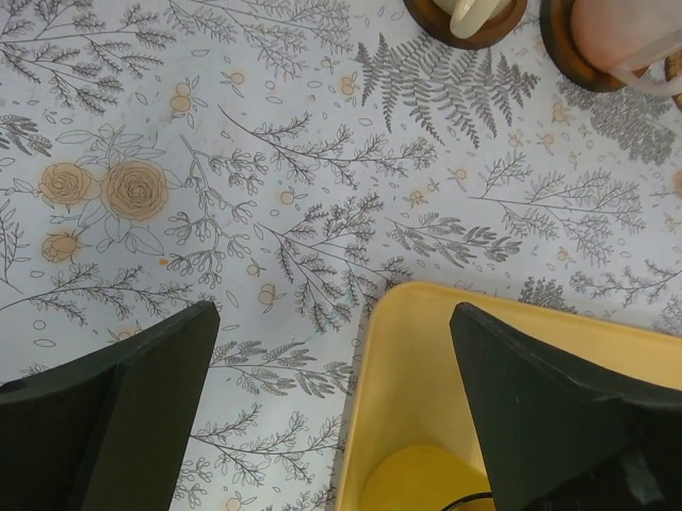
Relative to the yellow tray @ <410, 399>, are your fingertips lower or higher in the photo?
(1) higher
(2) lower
(1)

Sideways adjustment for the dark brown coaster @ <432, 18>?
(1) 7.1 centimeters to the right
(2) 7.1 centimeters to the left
(1)

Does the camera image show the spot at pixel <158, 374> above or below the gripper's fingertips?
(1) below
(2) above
(1)

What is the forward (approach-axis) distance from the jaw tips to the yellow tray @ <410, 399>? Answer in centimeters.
2.9 centimeters.

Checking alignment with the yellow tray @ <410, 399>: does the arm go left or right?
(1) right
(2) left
(1)

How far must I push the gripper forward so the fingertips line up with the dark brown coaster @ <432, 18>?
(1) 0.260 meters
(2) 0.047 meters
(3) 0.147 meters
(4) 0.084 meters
(1)

